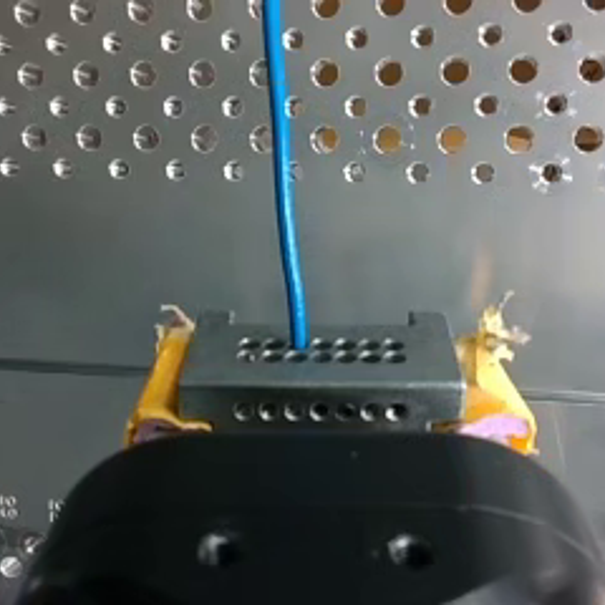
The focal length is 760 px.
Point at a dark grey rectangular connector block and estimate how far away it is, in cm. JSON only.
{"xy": [374, 379], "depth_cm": 11.0}
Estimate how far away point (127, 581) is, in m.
0.070
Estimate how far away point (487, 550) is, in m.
0.074
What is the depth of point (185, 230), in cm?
25.7
